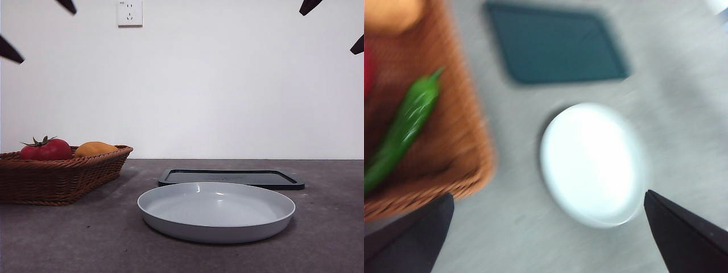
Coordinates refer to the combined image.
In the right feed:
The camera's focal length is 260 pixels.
To reach the white plate at 591,162, the hand has to go right.
Along the gripper's pointing direction, the white plate at 591,162 lies ahead of the fingertips by 25.9 cm.
